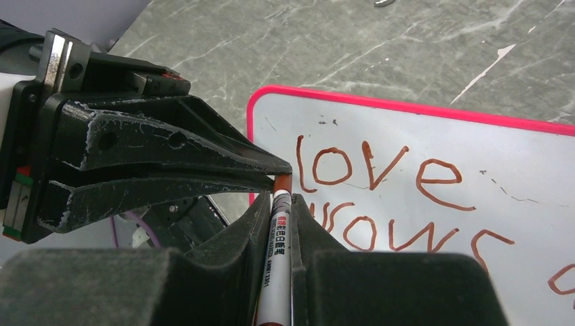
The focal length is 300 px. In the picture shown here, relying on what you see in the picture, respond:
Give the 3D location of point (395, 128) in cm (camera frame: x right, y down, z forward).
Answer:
(7.5, -2.4, 21.3)

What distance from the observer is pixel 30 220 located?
106 millimetres

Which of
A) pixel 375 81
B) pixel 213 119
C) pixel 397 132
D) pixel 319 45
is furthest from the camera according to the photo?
pixel 319 45

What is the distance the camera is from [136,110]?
0.427 feet

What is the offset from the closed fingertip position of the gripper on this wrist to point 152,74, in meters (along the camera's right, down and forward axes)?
(-0.070, -0.066, 0.009)

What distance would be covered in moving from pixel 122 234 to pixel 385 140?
47.0 centimetres

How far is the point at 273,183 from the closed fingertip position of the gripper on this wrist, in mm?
37

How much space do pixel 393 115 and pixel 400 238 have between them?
0.355 feet

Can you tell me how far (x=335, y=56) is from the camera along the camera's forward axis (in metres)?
0.419

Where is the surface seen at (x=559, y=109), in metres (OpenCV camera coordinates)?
(0.304, -0.059, 0.331)

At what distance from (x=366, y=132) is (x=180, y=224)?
355mm

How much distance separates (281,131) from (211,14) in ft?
1.164

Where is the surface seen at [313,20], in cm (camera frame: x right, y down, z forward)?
(3.1, -20.9, 43.6)

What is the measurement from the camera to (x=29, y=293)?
0.031m

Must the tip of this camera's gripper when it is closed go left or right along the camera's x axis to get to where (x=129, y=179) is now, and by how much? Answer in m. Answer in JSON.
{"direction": "left", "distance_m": 0.065}

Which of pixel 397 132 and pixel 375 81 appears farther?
pixel 375 81

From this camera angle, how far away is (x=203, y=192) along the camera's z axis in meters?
0.161

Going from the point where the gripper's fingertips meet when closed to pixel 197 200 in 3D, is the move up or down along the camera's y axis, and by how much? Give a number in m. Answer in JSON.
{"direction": "down", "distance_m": 0.041}

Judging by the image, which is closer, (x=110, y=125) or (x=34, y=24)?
(x=110, y=125)

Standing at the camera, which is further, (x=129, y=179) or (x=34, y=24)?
(x=34, y=24)

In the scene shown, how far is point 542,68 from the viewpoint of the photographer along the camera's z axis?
34.1 centimetres

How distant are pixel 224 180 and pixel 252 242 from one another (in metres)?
0.084

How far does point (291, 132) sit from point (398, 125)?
84 mm

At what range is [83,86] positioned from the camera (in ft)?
0.386

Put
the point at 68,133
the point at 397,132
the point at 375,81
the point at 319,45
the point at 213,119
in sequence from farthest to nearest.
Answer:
the point at 319,45, the point at 375,81, the point at 397,132, the point at 213,119, the point at 68,133

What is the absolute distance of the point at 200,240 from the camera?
1.468 feet

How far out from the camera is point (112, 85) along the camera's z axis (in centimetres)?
13.9
